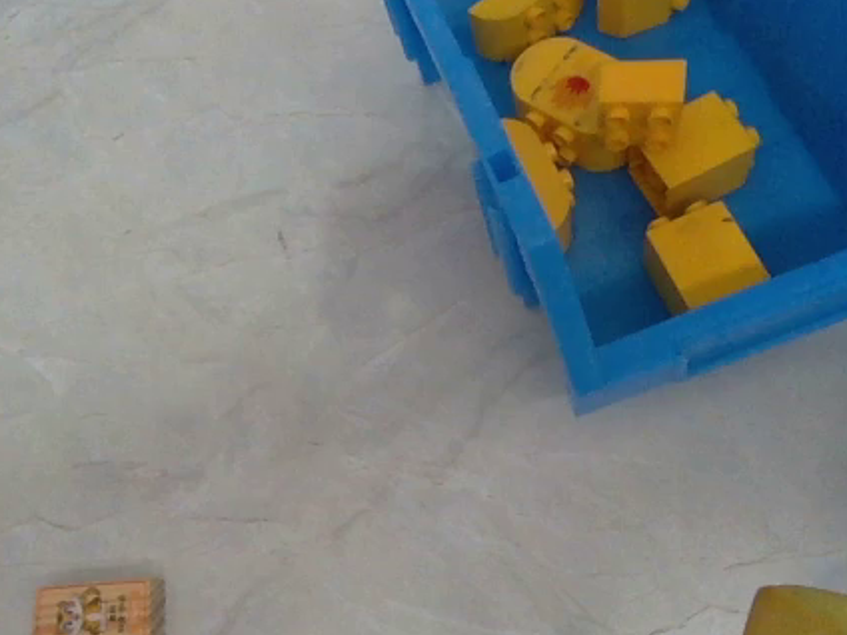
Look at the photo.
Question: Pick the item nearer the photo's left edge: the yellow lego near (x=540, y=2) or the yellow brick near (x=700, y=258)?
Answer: the yellow lego

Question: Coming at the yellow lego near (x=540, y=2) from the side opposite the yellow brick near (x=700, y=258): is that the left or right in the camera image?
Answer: left

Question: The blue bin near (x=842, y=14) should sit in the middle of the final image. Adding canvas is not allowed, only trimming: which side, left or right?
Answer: left

